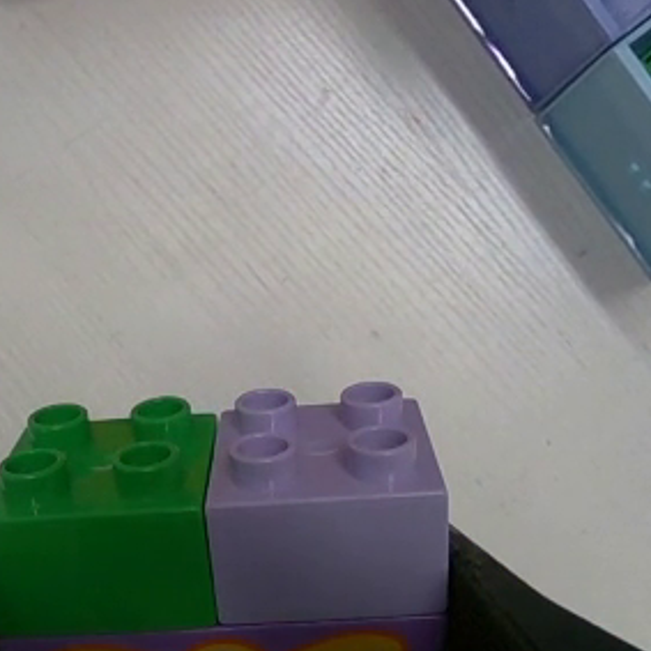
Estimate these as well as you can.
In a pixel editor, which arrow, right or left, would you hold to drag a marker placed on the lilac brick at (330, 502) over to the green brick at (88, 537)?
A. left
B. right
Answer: A.
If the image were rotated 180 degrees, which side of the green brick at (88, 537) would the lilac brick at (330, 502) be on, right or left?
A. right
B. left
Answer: B.
